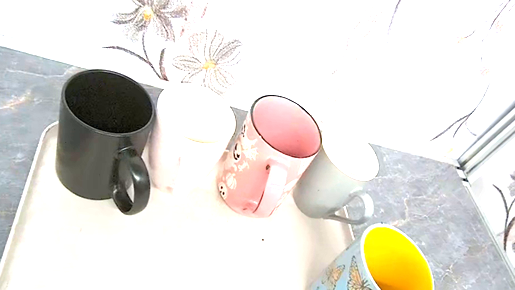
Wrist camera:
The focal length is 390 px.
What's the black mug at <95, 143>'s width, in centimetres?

8.0

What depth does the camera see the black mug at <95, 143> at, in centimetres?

34.2

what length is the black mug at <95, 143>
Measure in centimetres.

12.2

